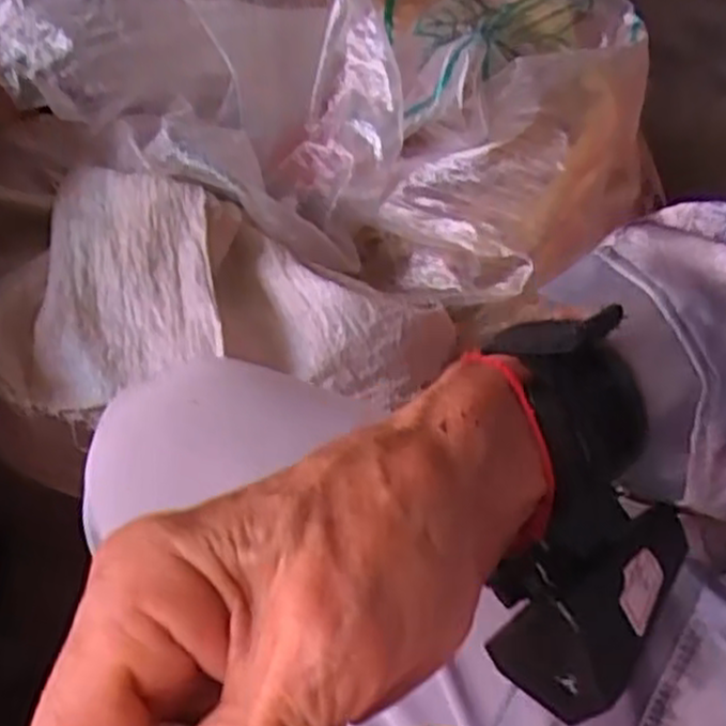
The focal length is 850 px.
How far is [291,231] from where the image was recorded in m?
0.524

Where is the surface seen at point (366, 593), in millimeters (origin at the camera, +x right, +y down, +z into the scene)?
(1, 42, 159)

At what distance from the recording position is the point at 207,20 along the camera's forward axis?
0.547 metres

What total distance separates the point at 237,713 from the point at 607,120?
556mm

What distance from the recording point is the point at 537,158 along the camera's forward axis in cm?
55.8

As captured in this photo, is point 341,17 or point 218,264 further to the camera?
point 341,17

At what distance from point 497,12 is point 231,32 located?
0.622 feet

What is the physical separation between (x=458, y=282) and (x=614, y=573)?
1.134 ft

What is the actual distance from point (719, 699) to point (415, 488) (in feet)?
0.534

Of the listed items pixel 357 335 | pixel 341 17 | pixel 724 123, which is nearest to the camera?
pixel 357 335

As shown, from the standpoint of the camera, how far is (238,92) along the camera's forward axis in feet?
1.821

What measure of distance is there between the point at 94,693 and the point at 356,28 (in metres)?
0.507

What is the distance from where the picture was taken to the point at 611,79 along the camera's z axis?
61.4 centimetres

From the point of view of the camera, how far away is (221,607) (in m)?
0.165

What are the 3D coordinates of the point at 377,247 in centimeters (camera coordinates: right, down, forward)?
(1.1, -8.3, 60.7)

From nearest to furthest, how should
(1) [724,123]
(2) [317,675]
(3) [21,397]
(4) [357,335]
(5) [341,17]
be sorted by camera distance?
(2) [317,675] → (3) [21,397] → (4) [357,335] → (5) [341,17] → (1) [724,123]

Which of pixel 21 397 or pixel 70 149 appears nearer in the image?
pixel 21 397

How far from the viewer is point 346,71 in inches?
22.89

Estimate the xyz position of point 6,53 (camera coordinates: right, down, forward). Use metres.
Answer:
(-0.216, -0.187, 0.512)

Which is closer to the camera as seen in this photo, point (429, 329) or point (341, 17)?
point (429, 329)

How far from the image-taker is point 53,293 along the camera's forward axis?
0.445 meters

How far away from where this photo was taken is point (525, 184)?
549 mm

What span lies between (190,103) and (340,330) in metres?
0.205
